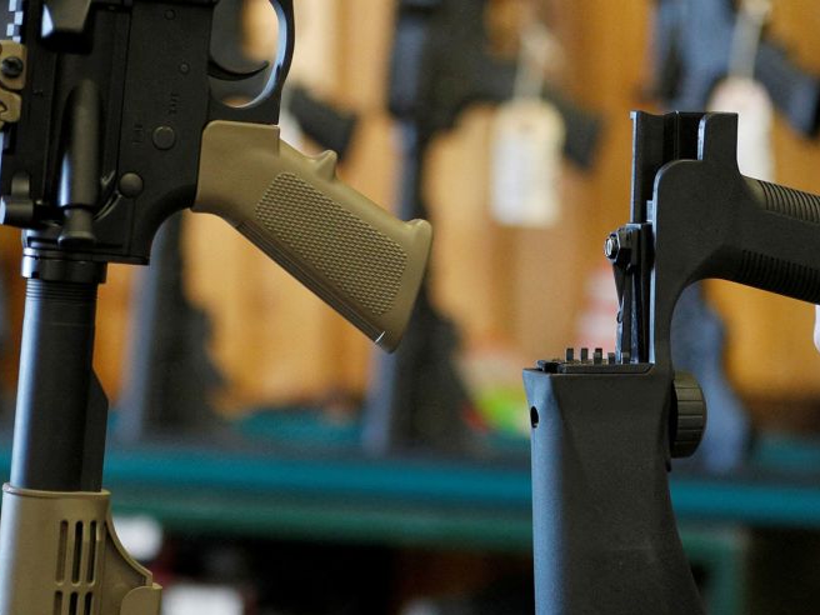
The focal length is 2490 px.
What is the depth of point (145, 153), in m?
1.001
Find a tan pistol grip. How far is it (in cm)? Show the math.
Position in the image: (315, 225)
Endpoints: (203, 138), (411, 305)
Span in pixels = √((411 - 203)² + (305 - 138)²) = 267 px
Physical span ≈ 11.0 cm
Depth = focal length · physical span / span in pixels = 2490 · 11.0 / 267 = 102.6 cm
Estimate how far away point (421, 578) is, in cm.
214.2
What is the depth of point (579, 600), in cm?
101.5
